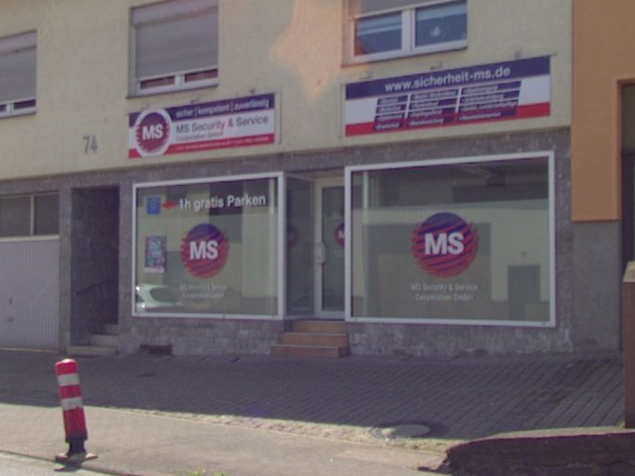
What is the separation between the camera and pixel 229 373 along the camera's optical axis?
13.7 metres

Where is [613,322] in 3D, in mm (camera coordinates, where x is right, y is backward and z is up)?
(3536, -11621, -991)

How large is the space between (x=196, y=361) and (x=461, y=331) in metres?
4.41

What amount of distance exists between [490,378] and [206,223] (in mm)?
6969

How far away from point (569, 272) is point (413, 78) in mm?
3288

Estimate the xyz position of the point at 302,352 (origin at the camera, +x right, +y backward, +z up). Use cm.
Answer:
(-24, -1383, -165)

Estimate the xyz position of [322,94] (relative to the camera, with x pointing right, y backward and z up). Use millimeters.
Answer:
(46, -13703, 2025)

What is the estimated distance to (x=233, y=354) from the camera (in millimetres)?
14405

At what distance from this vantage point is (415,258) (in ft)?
42.7

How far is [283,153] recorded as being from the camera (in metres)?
14.0

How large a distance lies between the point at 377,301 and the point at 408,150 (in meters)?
2.12

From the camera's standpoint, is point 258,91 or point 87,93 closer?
point 258,91

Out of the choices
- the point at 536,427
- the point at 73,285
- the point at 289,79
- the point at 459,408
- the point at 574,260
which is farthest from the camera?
the point at 73,285

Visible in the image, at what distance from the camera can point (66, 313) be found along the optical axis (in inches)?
637

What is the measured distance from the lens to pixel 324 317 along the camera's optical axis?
14786 millimetres

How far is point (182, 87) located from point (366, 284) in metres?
4.60

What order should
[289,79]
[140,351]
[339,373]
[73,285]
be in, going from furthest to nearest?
[73,285] → [140,351] → [289,79] → [339,373]

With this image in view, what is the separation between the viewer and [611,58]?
1174cm

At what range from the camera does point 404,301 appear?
13119 mm

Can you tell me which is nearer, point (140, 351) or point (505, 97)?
point (505, 97)

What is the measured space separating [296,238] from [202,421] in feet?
16.9

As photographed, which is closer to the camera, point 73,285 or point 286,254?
point 286,254

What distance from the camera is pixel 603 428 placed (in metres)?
8.63
